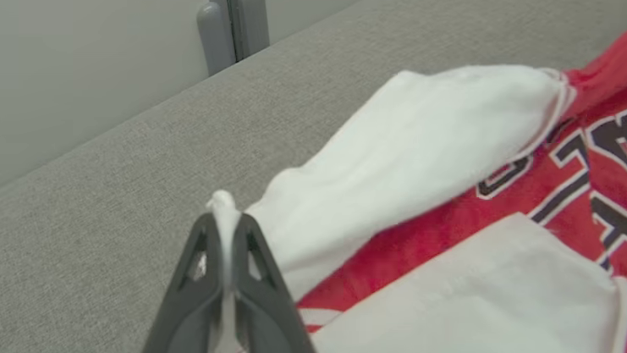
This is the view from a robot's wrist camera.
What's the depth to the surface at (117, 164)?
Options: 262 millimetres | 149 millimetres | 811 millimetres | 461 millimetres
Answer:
262 millimetres
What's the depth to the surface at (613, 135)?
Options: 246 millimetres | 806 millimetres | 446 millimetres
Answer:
246 millimetres
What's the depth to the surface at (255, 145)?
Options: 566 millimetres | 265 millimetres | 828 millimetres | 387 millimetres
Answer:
265 millimetres
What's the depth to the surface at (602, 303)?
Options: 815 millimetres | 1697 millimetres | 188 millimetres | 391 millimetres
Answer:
188 millimetres
